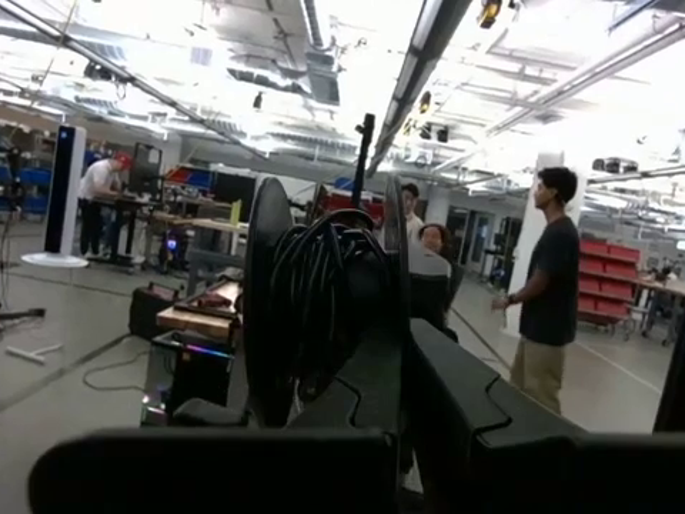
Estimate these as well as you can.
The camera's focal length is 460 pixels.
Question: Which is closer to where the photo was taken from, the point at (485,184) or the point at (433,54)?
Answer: The point at (433,54).

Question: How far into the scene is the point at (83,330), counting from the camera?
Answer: Around 3.74 m.

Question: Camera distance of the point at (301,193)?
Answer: Around 5.66 m.

